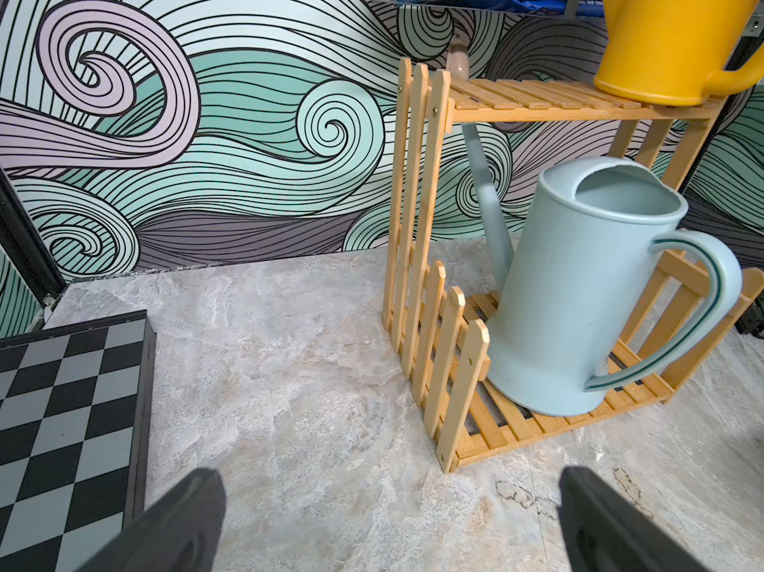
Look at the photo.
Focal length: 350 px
The lateral shift required before the jaws line up with the large pale blue can at (578,292) is 15.9cm to the right.
From the end effector fingertips to the honey-coloured shelf rack at (534,101) it is 28.7cm.
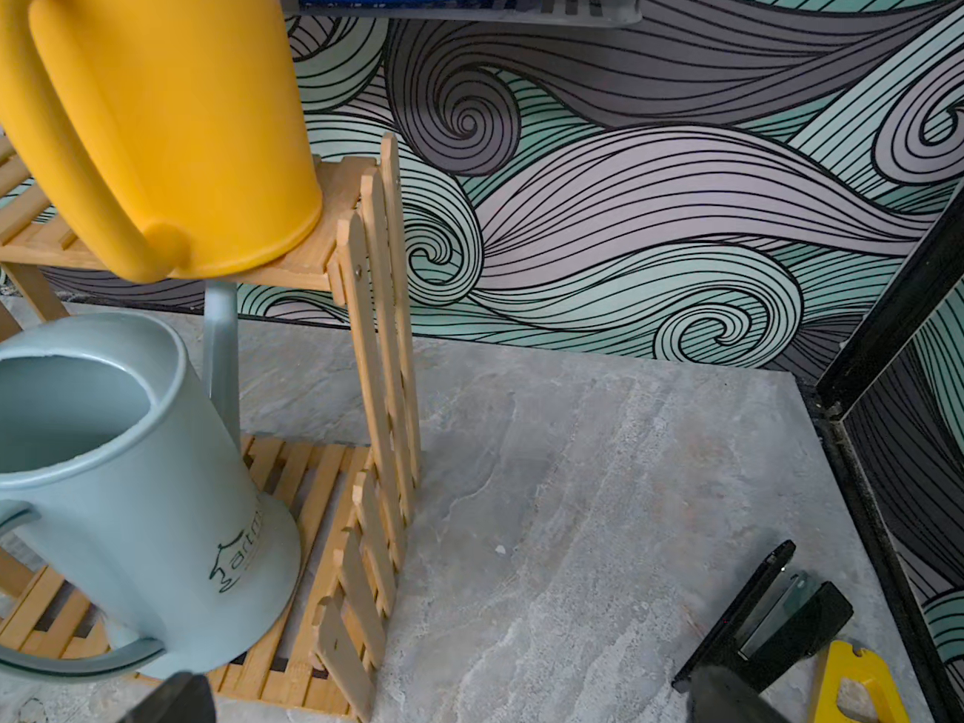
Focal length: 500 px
The lateral shift required before the jaws line up with the black stapler at (771,626) is 24.4cm to the right.
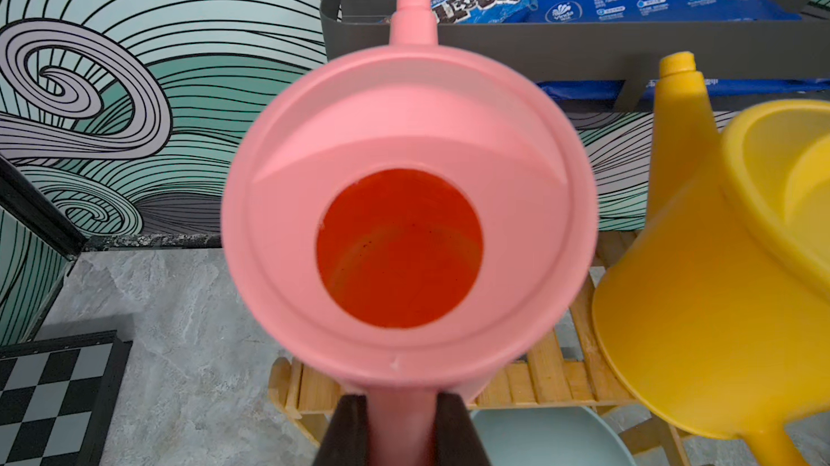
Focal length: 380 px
The lateral shift required before the jaws line up with the pink can at (406,136) is 0.2cm to the right.
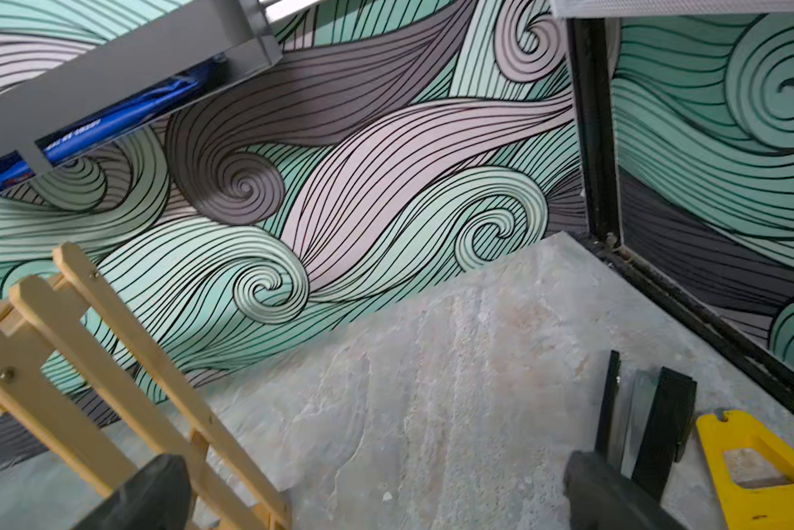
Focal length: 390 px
The lateral shift required before the jaws line up with the rack at (9,376) is 15.9cm to the left.
